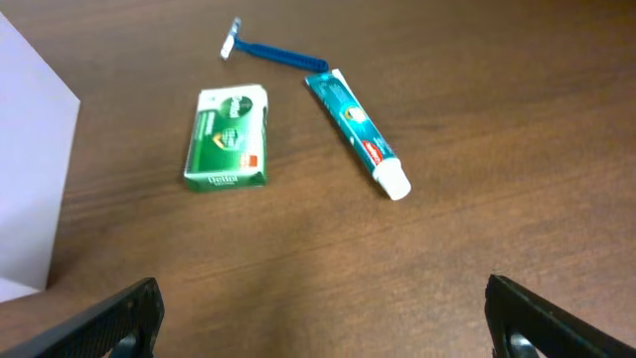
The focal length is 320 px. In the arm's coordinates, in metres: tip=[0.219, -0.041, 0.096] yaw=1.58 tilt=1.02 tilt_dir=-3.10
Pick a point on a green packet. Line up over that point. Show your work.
Green packet: pixel (226, 160)
Going straight down, the gripper lands at: (324, 343)
Error right in the image: about -0.070 m
Error up in the image: about 0.116 m
Image right, in the arm's axes = (cos(yaw), sin(yaw)) = (cos(1.58), sin(1.58)) = (-0.009, 1.000)
Image up, in the arm's axes = (-sin(yaw), cos(yaw)) = (-1.000, -0.009)
Move = error right * image right + error up * image up = -0.070 * (-0.009, 1.000) + 0.116 * (-1.000, -0.009) = (-0.115, -0.071) m
Target = tip + move = (0.219, -0.041) + (-0.115, -0.071) = (0.104, -0.112) m
Length of the move = sqrt((-0.115)^2 + (-0.071)^2) = 0.135 m
Lined up already (within 0.02 m)? 0.135 >= 0.02, so no
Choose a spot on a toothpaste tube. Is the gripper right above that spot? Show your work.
Toothpaste tube: pixel (328, 84)
Going straight down, the gripper lands at: (324, 343)
Error right in the image: about 0.006 m
Error up in the image: about 0.211 m
Image right, in the arm's axes = (cos(yaw), sin(yaw)) = (cos(1.58), sin(1.58)) = (-0.009, 1.000)
Image up, in the arm's axes = (-sin(yaw), cos(yaw)) = (-1.000, -0.009)
Move = error right * image right + error up * image up = 0.006 * (-0.009, 1.000) + 0.211 * (-1.000, -0.009) = (-0.211, 0.004) m
Target = tip + move = (0.219, -0.041) + (-0.211, 0.004) = (0.008, -0.037) m
Length of the move = sqrt((-0.211)^2 + 0.004^2) = 0.211 m
Lined up (within 0.02 m)? 0.211 >= 0.02, so no
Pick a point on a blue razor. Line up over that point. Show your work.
Blue razor: pixel (279, 55)
Going straight down, the gripper lands at: (324, 343)
Error right in the image: about -0.043 m
Error up in the image: about 0.260 m
Image right, in the arm's axes = (cos(yaw), sin(yaw)) = (cos(1.58), sin(1.58)) = (-0.009, 1.000)
Image up, in the arm's axes = (-sin(yaw), cos(yaw)) = (-1.000, -0.009)
Move = error right * image right + error up * image up = -0.043 * (-0.009, 1.000) + 0.260 * (-1.000, -0.009) = (-0.260, -0.045) m
Target = tip + move = (0.219, -0.041) + (-0.260, -0.045) = (-0.041, -0.086) m
Length of the move = sqrt((-0.260)^2 + (-0.045)^2) = 0.264 m
Lined up already (within 0.02 m)? 0.264 >= 0.02, so no
